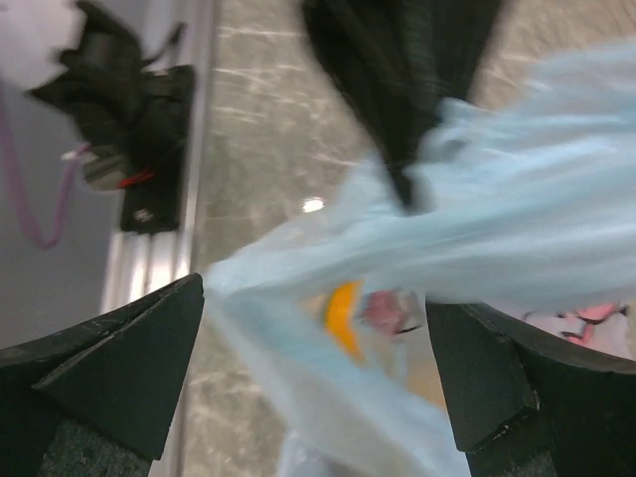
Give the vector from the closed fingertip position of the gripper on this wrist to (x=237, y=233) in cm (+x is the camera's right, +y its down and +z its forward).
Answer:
(-8.0, -2.2, 22.7)

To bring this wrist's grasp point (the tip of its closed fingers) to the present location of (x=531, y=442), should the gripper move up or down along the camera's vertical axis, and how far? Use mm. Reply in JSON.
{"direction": "down", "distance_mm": 20}

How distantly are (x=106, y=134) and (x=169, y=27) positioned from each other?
0.752 ft

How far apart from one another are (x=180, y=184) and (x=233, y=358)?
0.184 metres

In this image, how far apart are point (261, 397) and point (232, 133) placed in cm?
26.4

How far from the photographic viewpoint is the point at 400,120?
12.0 centimetres

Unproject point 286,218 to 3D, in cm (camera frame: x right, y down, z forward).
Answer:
(-3.7, -1.8, 37.0)

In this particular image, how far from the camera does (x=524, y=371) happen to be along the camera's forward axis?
0.244 ft

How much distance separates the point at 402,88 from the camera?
0.380 feet

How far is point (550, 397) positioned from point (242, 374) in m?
0.302

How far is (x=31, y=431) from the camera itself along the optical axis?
6.5 cm

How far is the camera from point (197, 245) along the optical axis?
15.03 inches

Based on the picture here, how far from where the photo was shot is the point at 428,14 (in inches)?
3.99

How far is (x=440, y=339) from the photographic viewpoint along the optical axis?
12.8 cm

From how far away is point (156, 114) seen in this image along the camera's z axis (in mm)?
375

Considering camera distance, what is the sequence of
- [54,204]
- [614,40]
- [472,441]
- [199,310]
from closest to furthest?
1. [472,441]
2. [199,310]
3. [614,40]
4. [54,204]

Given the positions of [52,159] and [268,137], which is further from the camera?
[52,159]

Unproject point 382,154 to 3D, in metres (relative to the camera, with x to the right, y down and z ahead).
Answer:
(0.019, -0.028, 0.133)

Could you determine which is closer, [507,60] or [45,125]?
[507,60]

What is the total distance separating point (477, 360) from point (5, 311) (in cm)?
48.7

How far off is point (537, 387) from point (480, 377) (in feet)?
0.088

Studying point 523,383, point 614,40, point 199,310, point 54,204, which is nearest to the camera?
point 523,383

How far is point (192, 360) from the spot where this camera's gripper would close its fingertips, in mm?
245

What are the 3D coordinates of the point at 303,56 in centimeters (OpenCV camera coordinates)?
(-2.4, -19.8, 42.6)

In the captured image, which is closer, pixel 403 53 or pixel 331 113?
pixel 403 53

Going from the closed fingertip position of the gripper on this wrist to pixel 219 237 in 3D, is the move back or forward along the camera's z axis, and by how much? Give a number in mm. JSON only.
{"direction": "forward", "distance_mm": 230}

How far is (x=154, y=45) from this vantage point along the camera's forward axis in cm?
48.0
